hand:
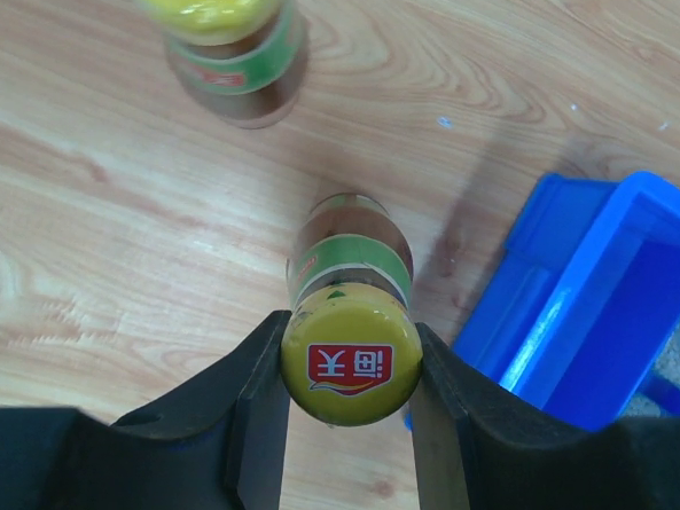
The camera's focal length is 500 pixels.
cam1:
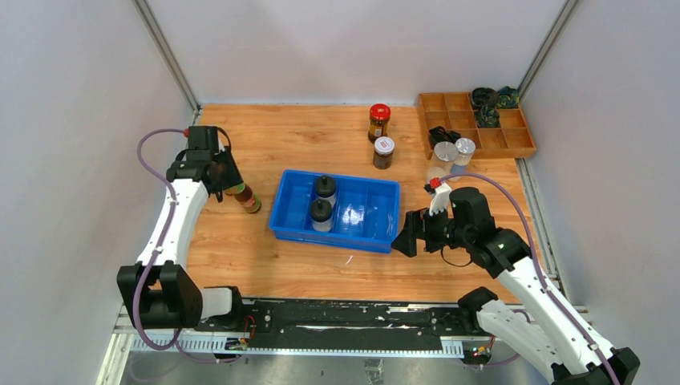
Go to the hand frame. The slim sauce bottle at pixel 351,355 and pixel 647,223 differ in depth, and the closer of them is the slim sauce bottle at pixel 351,355.
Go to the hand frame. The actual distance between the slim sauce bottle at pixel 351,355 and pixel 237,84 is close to 8.5 cm.
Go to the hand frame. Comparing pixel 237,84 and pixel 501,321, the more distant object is pixel 501,321.
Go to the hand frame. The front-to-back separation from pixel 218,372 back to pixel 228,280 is 20.1 cm.
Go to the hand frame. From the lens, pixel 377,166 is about 29.4 cm away.
